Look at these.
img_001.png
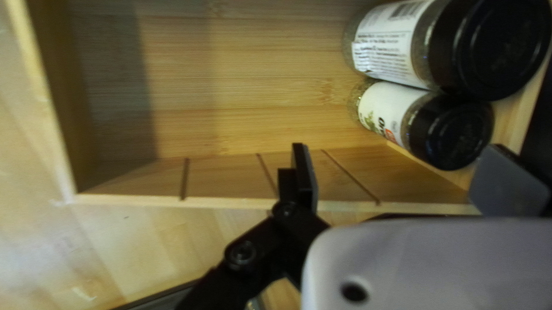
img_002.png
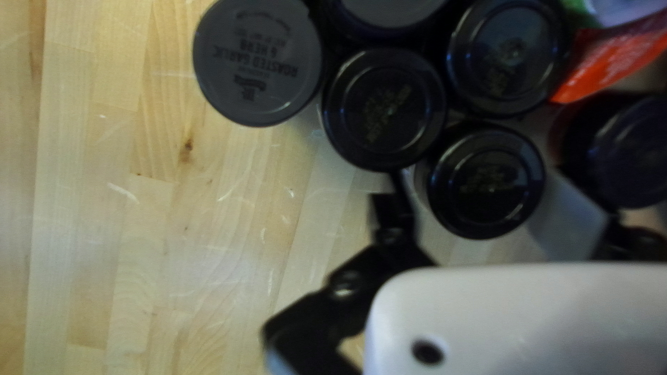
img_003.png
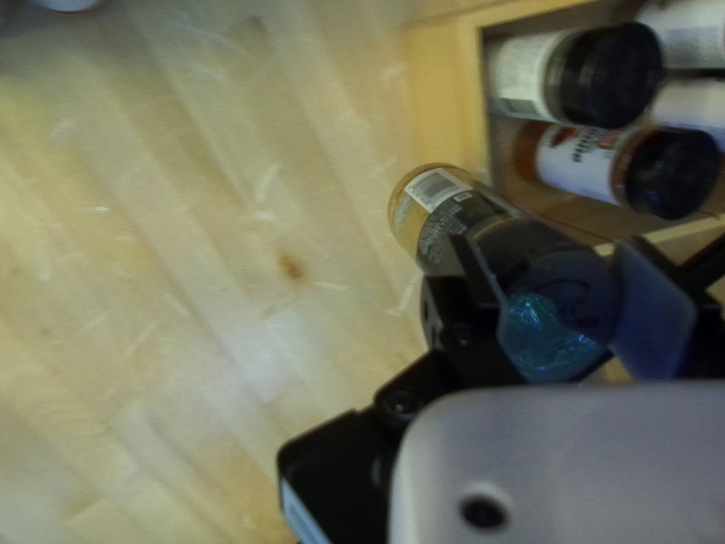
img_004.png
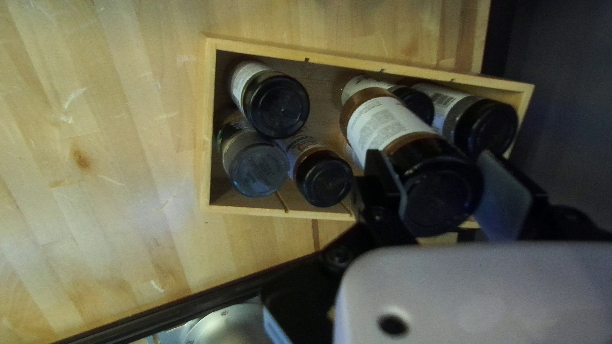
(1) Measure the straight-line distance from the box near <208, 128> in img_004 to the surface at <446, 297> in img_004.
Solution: 22.6 cm
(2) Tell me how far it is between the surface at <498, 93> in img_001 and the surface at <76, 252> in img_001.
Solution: 34.0 cm
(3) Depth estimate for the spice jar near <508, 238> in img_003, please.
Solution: 15.9 cm
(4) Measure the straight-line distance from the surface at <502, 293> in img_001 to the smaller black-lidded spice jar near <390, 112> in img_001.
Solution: 15.7 cm
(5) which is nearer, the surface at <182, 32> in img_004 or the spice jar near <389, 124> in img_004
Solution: the spice jar near <389, 124> in img_004
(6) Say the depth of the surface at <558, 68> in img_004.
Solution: 48.9 cm
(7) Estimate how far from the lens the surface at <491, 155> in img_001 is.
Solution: 14.4 cm
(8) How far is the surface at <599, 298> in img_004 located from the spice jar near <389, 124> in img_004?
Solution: 11.7 cm
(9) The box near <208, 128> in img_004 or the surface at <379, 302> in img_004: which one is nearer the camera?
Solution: the surface at <379, 302> in img_004
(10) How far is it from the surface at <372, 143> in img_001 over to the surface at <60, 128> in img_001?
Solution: 24.8 cm
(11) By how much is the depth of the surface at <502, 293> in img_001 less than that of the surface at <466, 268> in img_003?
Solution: 8.7 cm
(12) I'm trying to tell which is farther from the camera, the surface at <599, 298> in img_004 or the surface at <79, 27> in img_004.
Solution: the surface at <79, 27> in img_004
